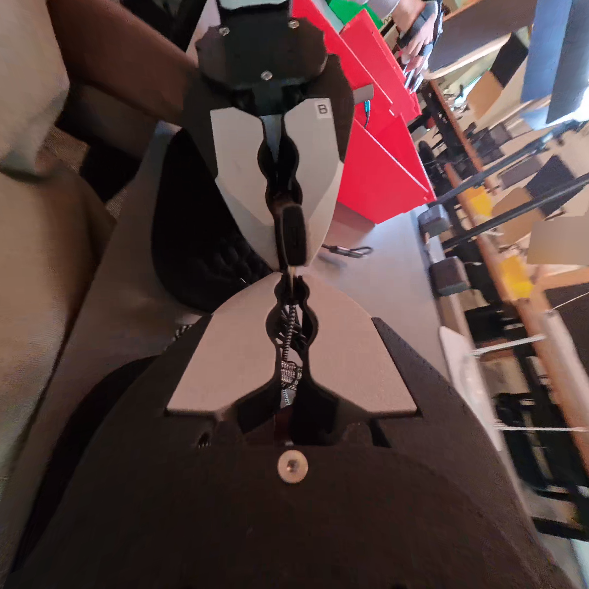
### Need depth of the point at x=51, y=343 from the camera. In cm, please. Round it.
13 centimeters

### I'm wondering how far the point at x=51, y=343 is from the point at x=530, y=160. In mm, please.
3527 millimeters

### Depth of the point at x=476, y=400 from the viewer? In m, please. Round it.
0.49 meters

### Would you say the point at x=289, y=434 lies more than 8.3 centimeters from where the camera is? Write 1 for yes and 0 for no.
1

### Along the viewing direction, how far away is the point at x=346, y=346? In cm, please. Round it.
8 centimeters

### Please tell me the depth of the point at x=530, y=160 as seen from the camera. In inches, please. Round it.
95 inches

